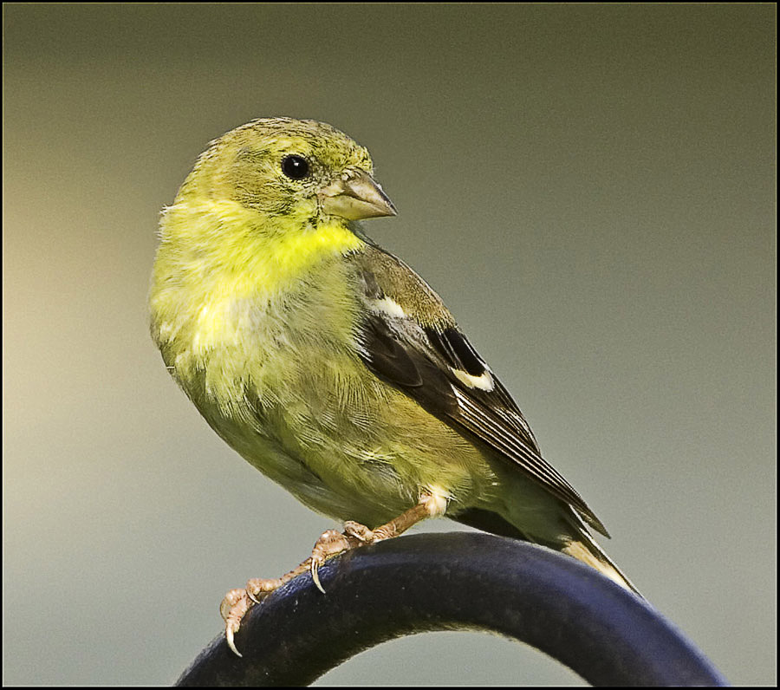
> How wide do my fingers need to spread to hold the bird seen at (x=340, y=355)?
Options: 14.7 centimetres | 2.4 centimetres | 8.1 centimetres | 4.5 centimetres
4.5 centimetres
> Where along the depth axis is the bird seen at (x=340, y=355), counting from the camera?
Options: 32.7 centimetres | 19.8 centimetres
32.7 centimetres
